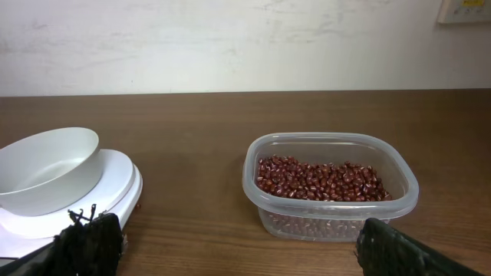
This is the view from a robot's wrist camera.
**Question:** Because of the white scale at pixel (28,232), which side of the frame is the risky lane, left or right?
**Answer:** left

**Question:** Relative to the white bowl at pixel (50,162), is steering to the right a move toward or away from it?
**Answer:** away from

